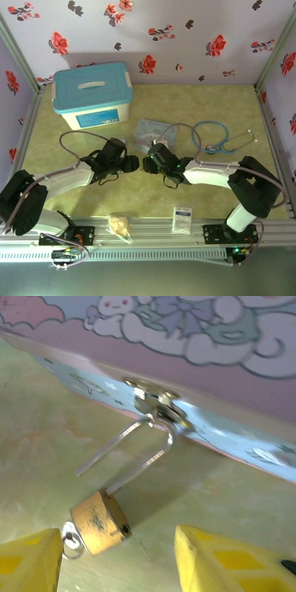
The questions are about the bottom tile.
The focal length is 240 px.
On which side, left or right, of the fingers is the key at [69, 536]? Left.
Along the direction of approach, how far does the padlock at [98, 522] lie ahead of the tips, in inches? Approximately 1.2 inches.
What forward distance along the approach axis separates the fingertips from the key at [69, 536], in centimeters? Approximately 4.2 centimeters.
